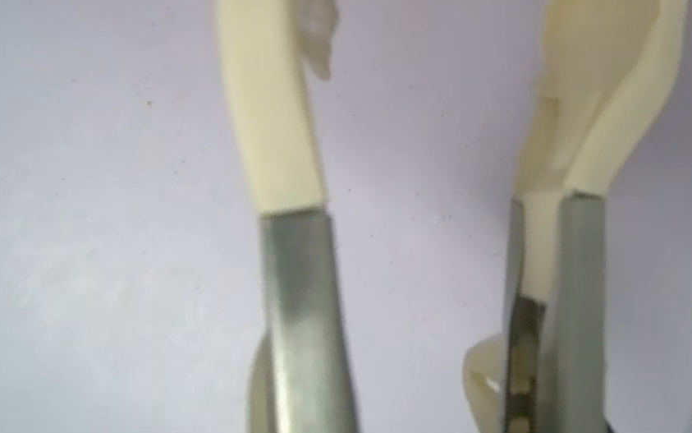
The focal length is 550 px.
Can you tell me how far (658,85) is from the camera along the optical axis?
6.6cm

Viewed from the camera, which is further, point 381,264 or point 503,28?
point 381,264

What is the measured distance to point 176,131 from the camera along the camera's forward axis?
0.510ft

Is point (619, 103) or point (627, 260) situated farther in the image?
point (627, 260)

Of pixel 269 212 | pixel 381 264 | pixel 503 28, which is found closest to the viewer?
pixel 269 212

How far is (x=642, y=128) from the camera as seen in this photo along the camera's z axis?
0.067 metres

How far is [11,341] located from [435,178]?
11.9cm

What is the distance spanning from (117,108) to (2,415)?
8.5 cm

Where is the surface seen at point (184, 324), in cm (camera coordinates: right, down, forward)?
(-4.2, 2.6, 17.1)

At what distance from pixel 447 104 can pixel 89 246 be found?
3.98 inches

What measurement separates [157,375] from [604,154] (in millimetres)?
144

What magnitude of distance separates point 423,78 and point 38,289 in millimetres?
114

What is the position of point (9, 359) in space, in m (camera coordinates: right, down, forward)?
(-0.086, 0.033, 0.177)

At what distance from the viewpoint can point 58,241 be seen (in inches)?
6.54

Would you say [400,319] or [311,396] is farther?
[400,319]

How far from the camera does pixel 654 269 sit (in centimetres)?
15.9

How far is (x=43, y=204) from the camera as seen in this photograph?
0.164 m

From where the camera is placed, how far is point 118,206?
162mm

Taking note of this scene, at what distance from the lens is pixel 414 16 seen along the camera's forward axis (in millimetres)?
143

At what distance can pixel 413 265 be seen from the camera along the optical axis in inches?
6.39

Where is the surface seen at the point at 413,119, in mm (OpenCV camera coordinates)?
(19, -25, 150)

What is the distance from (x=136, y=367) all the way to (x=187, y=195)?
0.048 m

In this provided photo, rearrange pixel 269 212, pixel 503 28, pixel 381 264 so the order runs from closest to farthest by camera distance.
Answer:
pixel 269 212 < pixel 503 28 < pixel 381 264
